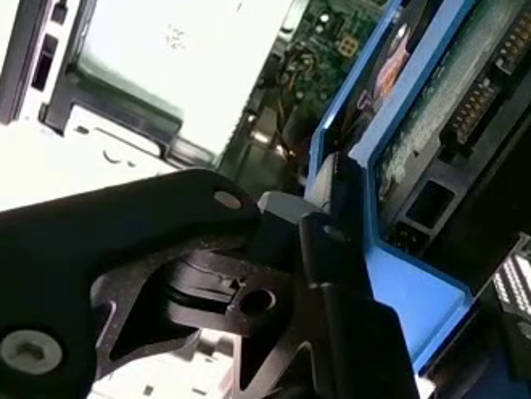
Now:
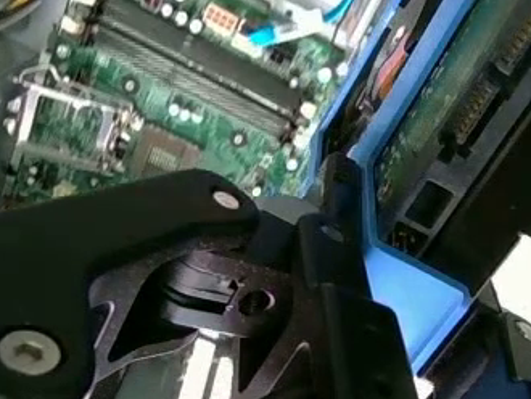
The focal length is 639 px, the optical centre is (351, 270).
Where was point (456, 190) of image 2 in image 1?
moved
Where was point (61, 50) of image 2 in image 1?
out of view
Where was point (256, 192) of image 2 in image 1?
out of view
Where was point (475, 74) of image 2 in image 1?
moved
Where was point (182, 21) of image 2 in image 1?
out of view
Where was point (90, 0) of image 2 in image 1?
out of view
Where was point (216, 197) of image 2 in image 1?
on the gripper
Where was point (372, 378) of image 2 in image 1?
on the gripper
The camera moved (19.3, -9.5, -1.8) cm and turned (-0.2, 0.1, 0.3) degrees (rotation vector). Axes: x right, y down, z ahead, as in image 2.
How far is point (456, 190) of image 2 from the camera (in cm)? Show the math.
Match in image 1: it moved, so can't triangulate
Depth by eye ~ 13.4 cm
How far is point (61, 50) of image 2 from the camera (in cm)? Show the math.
Match in image 1: out of view, so can't triangulate
Depth by eye ~ 38.5 cm
